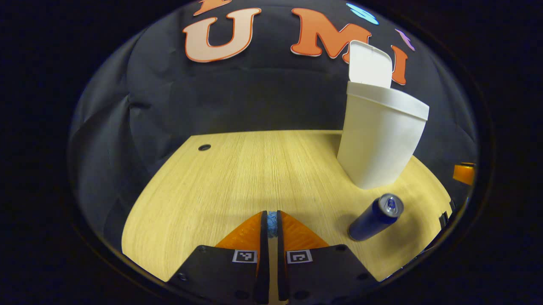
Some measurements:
Q1. How far would I have to move to get from the spot at pixel <171, 88> to the spot at pixel <181, 116> in a straight line? Measure in centimetres.
A1. 21.8

Q2. From the camera's point of view, is the spot at pixel <181, 116> more than 100 cm away? (Y/N)
A2. N.

Q3. Let me know the depth of the spot at pixel <190, 82>. Measure in centimetres.
A3. 56.7

Q4. Is the spot at pixel <257, 72> or the spot at pixel <218, 110> the nearer one?
A4. spot at pixel <257, 72>

